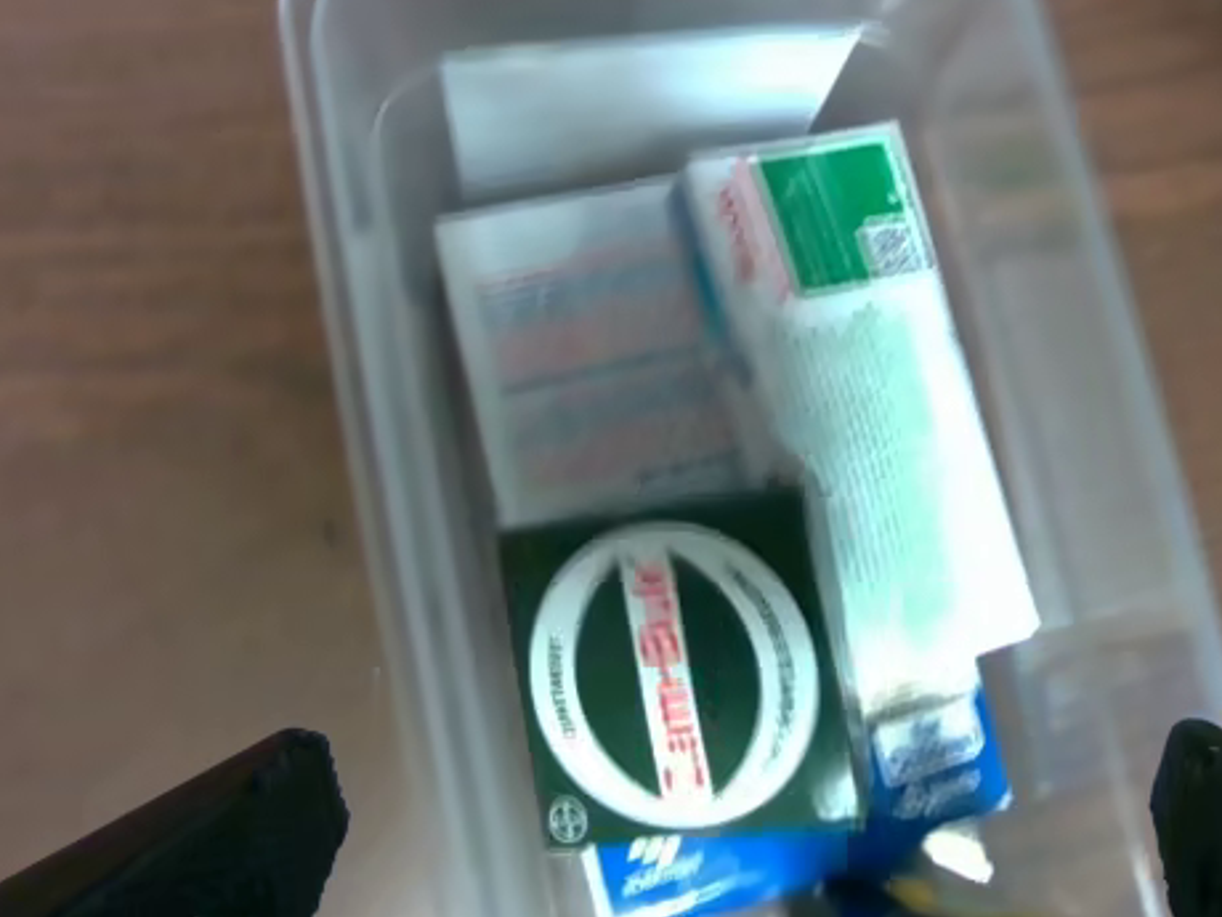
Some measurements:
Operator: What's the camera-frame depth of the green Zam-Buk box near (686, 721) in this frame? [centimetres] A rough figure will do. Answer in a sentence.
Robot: From where the picture was taken, the green Zam-Buk box near (686, 721) is about 16 centimetres away.
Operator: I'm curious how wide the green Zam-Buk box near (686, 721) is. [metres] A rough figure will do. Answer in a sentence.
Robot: Width-wise, the green Zam-Buk box near (686, 721) comes in at 0.06 metres.
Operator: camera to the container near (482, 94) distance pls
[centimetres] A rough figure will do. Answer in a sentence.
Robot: Relative to the camera, the container near (482, 94) sits at a depth of 19 centimetres.
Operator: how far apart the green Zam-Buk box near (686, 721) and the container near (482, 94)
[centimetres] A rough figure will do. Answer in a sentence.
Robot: A string stretched from the green Zam-Buk box near (686, 721) to the container near (482, 94) would measure 14 centimetres.
